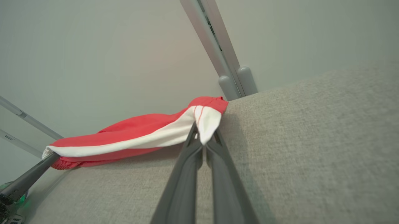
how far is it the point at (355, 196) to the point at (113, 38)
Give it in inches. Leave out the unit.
21.7
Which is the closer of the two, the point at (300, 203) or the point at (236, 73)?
point at (300, 203)
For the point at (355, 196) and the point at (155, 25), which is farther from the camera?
point at (155, 25)
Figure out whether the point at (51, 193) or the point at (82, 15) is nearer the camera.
point at (51, 193)
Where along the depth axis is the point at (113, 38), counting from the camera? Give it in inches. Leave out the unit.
17.1
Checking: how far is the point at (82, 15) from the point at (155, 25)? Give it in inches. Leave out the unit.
8.0
